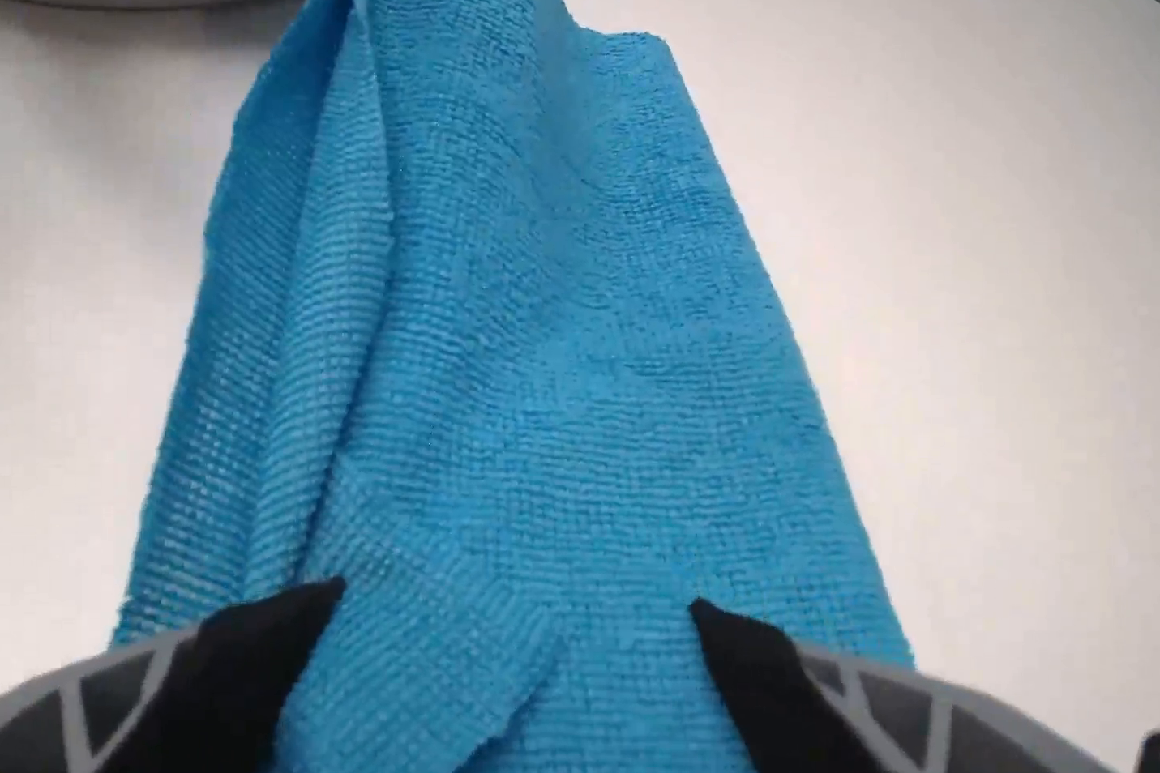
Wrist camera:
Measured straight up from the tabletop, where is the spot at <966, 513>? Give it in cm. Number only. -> 0.0
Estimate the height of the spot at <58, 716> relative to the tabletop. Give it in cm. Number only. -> 2.9
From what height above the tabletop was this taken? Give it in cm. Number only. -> 11.9
